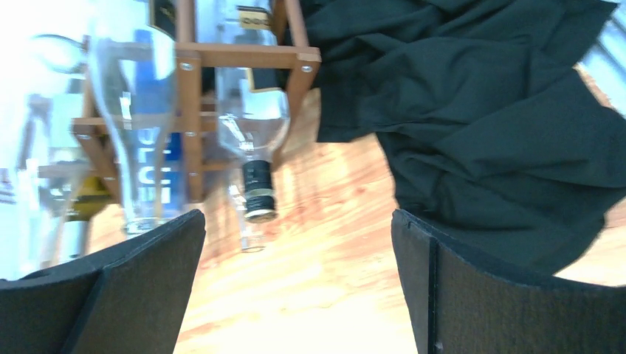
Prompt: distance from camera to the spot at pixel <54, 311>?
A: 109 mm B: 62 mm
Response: B

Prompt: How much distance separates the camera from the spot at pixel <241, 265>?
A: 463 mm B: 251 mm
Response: A

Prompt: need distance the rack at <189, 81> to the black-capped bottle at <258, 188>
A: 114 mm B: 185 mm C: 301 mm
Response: A

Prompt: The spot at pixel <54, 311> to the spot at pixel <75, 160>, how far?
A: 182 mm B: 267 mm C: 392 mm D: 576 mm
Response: C

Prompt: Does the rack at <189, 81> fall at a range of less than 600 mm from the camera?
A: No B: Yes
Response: B

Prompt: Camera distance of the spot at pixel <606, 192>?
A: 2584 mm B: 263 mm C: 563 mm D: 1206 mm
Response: B

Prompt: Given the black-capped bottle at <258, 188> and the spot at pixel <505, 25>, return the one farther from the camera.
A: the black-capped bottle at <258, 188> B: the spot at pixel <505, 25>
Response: B

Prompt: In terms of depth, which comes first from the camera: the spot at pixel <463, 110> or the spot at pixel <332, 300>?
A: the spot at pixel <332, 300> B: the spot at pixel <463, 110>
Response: B

